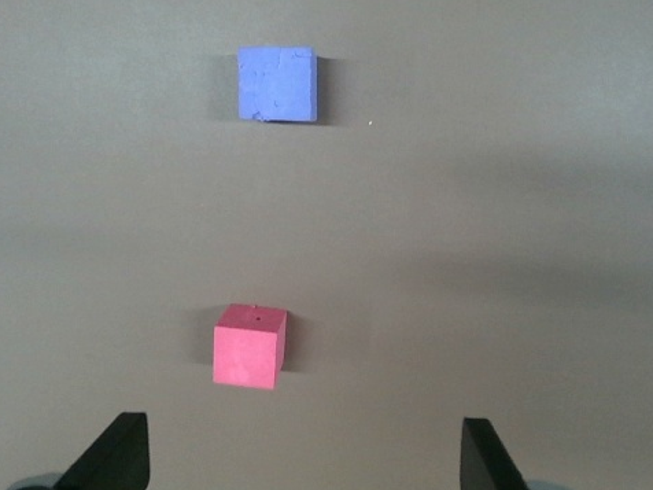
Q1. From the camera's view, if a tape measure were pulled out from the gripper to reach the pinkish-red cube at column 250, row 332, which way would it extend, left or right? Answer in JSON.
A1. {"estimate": "left"}

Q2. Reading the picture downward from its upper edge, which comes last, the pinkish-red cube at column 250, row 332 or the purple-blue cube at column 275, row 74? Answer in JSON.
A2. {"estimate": "the pinkish-red cube"}

